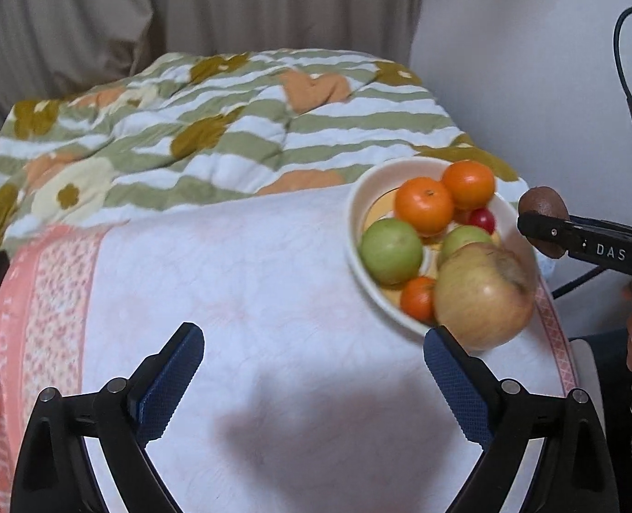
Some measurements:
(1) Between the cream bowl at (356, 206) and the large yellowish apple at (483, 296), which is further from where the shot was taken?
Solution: cream bowl
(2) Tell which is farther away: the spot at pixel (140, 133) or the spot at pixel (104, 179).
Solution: spot at pixel (140, 133)
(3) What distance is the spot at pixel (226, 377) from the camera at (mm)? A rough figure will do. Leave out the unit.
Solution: 196
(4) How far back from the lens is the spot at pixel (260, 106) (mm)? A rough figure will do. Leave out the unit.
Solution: 608
